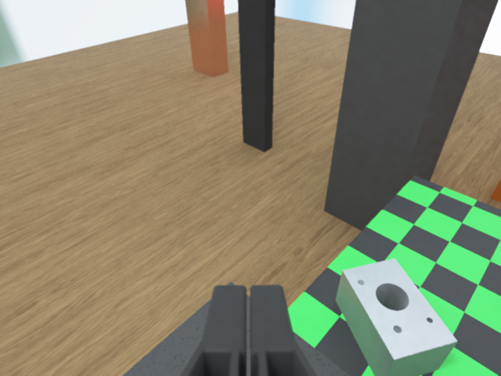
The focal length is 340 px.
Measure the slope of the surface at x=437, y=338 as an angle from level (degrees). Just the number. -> 0
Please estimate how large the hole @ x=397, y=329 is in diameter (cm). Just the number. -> 0.8
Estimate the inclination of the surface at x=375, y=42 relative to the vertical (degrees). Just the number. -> 0
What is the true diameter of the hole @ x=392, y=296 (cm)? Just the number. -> 3.3
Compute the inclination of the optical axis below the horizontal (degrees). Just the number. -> 38
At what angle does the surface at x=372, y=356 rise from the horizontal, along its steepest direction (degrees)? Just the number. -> 90
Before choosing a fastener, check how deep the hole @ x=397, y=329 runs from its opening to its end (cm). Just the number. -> 0.8
